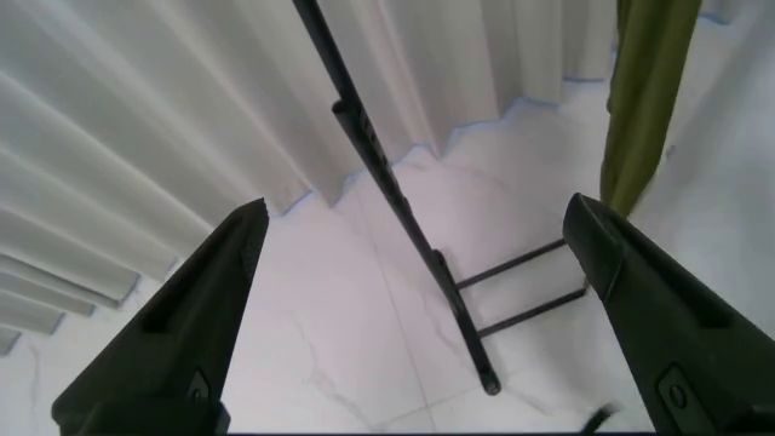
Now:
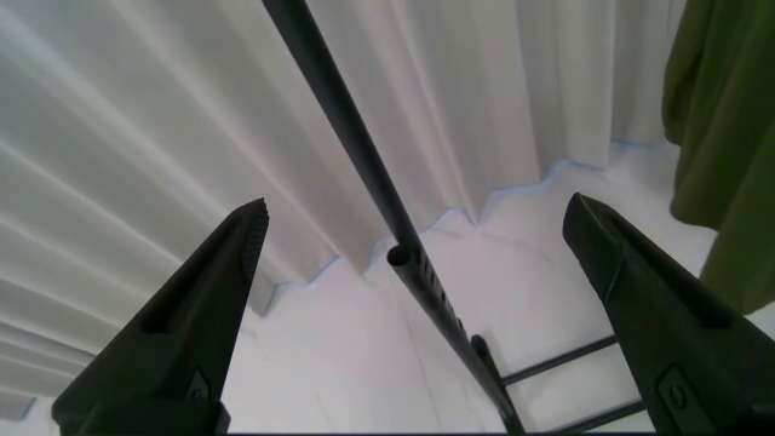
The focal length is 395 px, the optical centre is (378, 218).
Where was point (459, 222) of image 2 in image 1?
[424, 156]
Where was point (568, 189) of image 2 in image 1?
[524, 124]
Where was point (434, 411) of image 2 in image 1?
[397, 317]
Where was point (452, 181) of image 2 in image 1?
[416, 113]
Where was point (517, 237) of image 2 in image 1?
[476, 168]
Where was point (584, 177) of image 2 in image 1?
[539, 113]
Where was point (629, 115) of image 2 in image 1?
[579, 52]
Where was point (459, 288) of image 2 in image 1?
[422, 214]
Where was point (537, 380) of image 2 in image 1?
[487, 287]
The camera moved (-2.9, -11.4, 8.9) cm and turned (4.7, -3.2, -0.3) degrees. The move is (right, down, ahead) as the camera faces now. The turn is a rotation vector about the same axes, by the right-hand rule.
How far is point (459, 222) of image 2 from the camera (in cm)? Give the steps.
In image 1: (424, 156)
Lens distortion: small
Corrected for the turn = (424, 156) rotated by (-4.7, 3.2, 0.3) degrees = (446, 189)
Disparity in y = 189 - 222 = -33 px
Pixels from centre = 189 - 218 = -29 px
Depth = (focal length * move down - pixels from centre * move ahead) / disparity = (395 * (-11.4) - (-29) * 8.9) / (-33) = (-4503 - (-258.1)) / (-33) = -4244.9 / (-33) = 128.6 cm
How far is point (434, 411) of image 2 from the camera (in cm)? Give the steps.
In image 1: (397, 317)
Lens distortion: small
Corrected for the turn = (397, 317) rotated by (-4.7, 3.2, 0.3) degrees = (419, 353)
Disparity in y = 353 - 411 = -58 px
Pixels from centre = 353 - 218 = 135 px
Depth = (focal length * move down - pixels from centre * move ahead) / disparity = (395 * (-11.4) - 135 * 8.9) / (-58) = (-4503 - 1201.5) / (-58) = -5704.5 / (-58) = 98.4 cm
